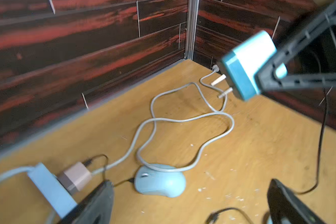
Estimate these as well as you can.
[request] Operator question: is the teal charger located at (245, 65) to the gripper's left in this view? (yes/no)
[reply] no
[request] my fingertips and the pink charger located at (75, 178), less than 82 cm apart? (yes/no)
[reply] yes
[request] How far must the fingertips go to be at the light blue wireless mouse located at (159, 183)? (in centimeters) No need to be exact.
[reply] 29 cm
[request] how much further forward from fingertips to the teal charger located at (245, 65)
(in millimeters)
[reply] 66 mm
